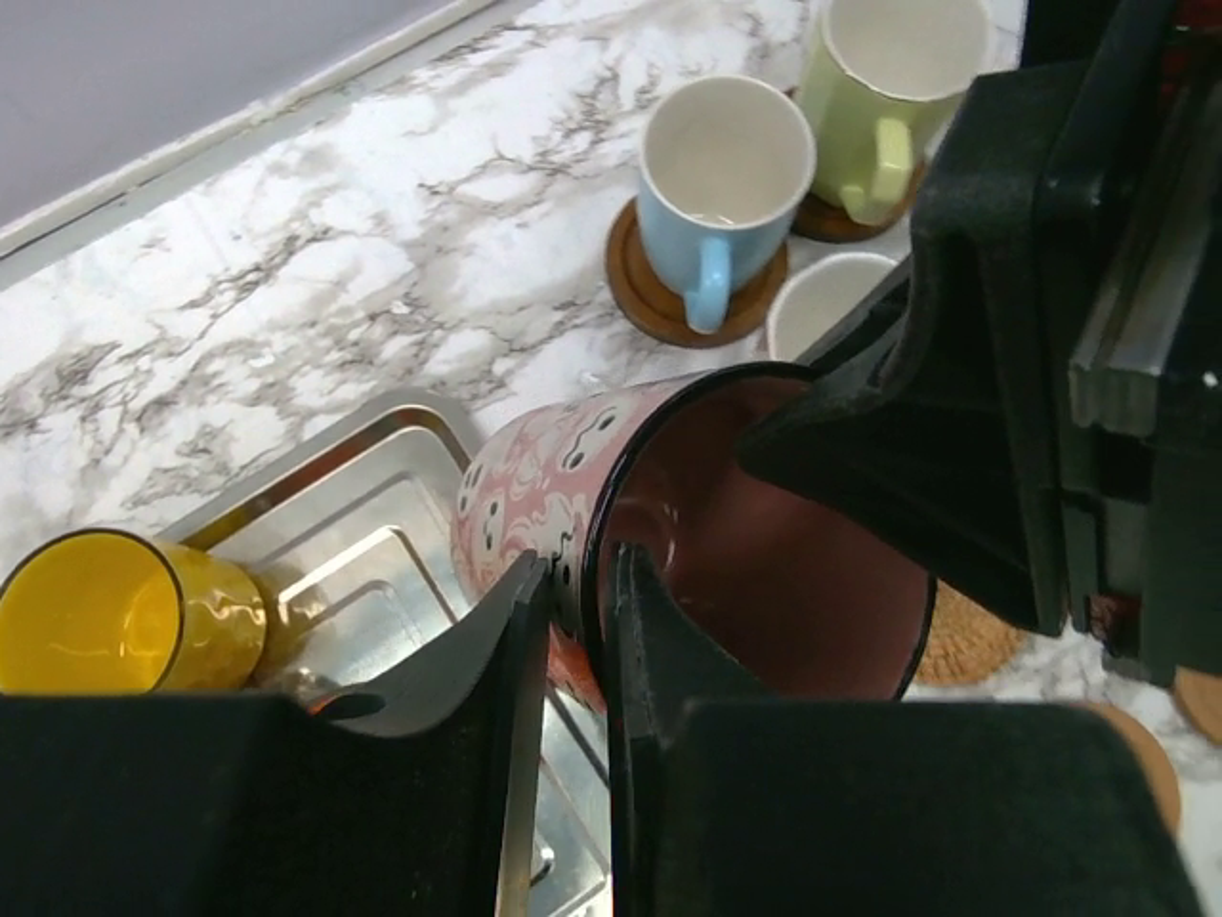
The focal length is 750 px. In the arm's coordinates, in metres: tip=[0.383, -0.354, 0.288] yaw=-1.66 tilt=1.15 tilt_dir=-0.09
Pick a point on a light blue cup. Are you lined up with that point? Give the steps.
Light blue cup: pixel (728, 144)
Spot straight below the gripper: (581, 561)
Error right in the image ≈ 0.067 m
Error up in the image ≈ 0.239 m
Image right, in the arm's axes = (cos(yaw), sin(yaw)) = (cos(-1.66), sin(-1.66)) = (-0.089, -0.996)
Image up, in the arm's axes = (-sin(yaw), cos(yaw)) = (0.996, -0.089)
Move = error right × image right + error up × image up = 0.067 × (-0.089, -0.996) + 0.239 × (0.996, -0.089) = (0.232, -0.088) m
Target = tip + move = (0.383, -0.354) + (0.232, -0.088) = (0.615, -0.442) m
Distance to move = √(0.232² + (-0.088)²) = 0.248 m
Lined up (within 0.02 m)? 0.248 ≥ 0.02, so no
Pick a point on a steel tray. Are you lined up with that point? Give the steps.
Steel tray: pixel (340, 526)
Spot straight below the gripper: (581, 561)
Error right in the image ≈ -0.147 m
Error up in the image ≈ 0.061 m
Image right, in the arm's axes = (cos(yaw), sin(yaw)) = (cos(-1.66), sin(-1.66)) = (-0.089, -0.996)
Image up, in the arm's axes = (-sin(yaw), cos(yaw)) = (0.996, -0.089)
Move = error right × image right + error up × image up = -0.147 × (-0.089, -0.996) + 0.061 × (0.996, -0.089) = (0.074, 0.141) m
Target = tip + move = (0.383, -0.354) + (0.074, 0.141) = (0.457, -0.213) m
Distance to move = √(0.074² + 0.141²) = 0.159 m
Lined up (within 0.02 m)? 0.159 ≥ 0.02, so no
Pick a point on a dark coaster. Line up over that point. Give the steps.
Dark coaster: pixel (652, 306)
Spot straight below the gripper: (581, 561)
Error right in the image ≈ 0.030 m
Error up in the image ≈ 0.186 m
Image right, in the arm's axes = (cos(yaw), sin(yaw)) = (cos(-1.66), sin(-1.66)) = (-0.089, -0.996)
Image up, in the arm's axes = (-sin(yaw), cos(yaw)) = (0.996, -0.089)
Move = error right × image right + error up × image up = 0.030 × (-0.089, -0.996) + 0.186 × (0.996, -0.089) = (0.183, -0.046) m
Target = tip + move = (0.383, -0.354) + (0.183, -0.046) = (0.566, -0.400) m
Distance to move = √(0.183² + (-0.046)²) = 0.189 m
Lined up before moving (within 0.02 m)? 0.189 ≥ 0.02, so no
